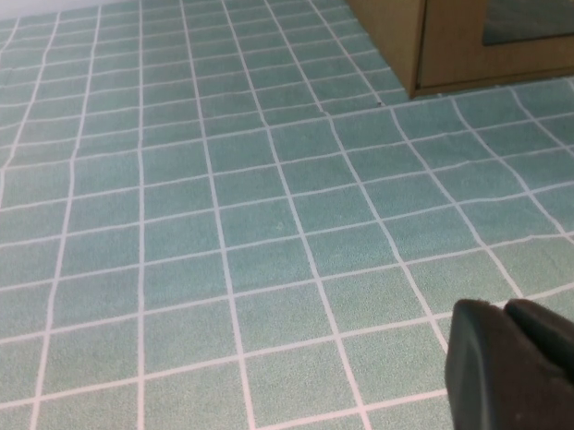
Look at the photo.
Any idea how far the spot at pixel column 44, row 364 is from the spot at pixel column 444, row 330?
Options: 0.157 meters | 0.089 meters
0.157 meters
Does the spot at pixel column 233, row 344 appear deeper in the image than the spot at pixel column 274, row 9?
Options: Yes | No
No
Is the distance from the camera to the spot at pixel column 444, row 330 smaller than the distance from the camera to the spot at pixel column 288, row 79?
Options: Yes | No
Yes
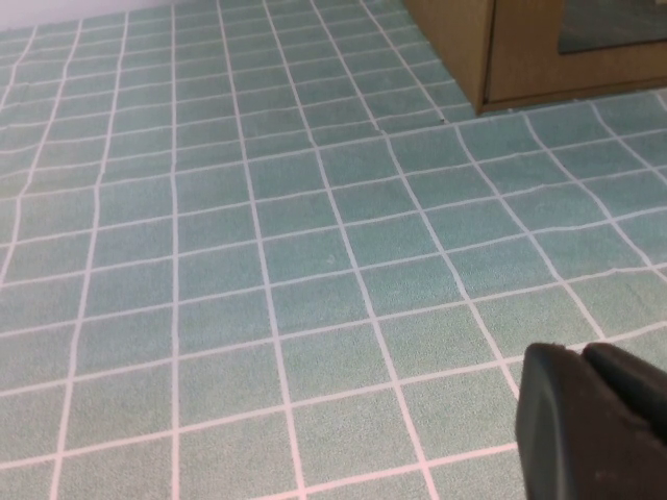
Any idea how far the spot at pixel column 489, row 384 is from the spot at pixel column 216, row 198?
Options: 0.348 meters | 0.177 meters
0.177 meters
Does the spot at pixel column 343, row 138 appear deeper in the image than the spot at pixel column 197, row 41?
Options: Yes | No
No
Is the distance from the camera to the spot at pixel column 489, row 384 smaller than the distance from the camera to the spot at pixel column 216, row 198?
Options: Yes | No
Yes
